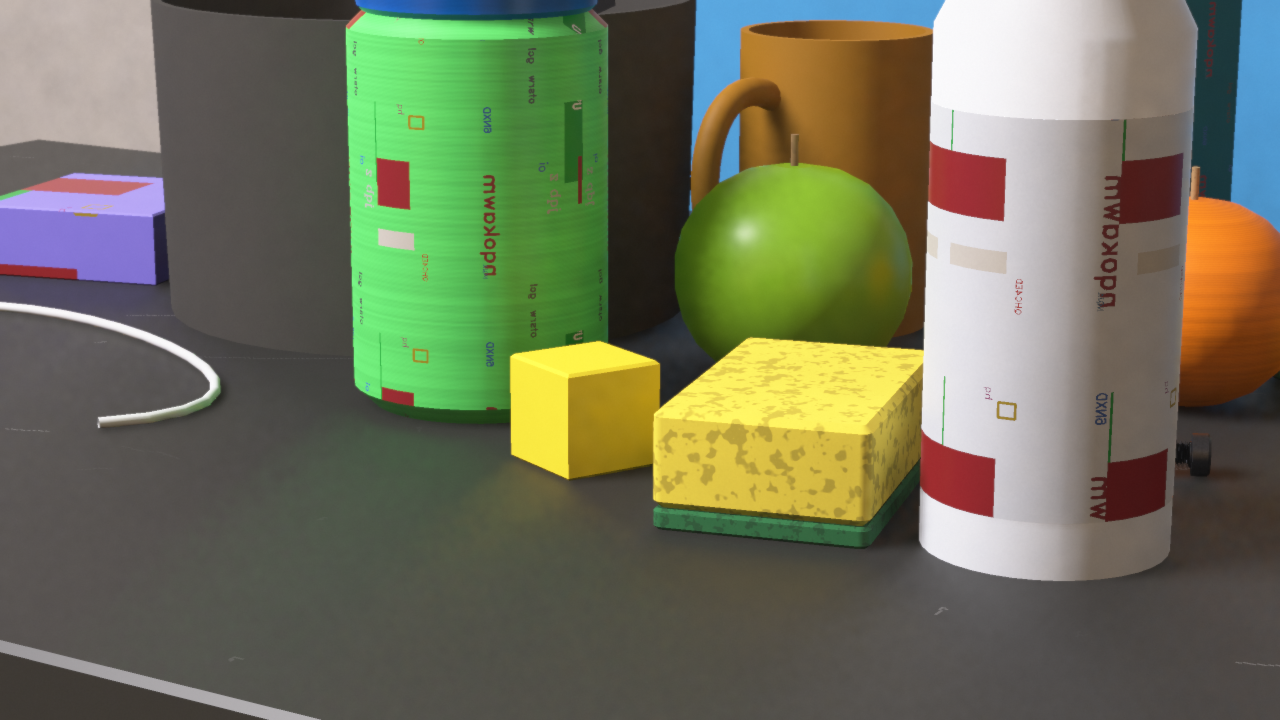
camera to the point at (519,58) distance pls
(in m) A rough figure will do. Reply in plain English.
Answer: It's roughly 0.75 m from the lens.
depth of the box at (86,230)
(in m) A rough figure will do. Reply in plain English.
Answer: It's roughly 0.99 m from the lens.
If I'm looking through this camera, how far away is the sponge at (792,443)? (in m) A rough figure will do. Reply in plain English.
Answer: Estimated at 0.66 m.
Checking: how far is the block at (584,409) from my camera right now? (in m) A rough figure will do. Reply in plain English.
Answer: 0.72 m, roughly.
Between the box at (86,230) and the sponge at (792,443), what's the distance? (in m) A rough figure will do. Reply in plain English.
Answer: About 0.42 m apart.
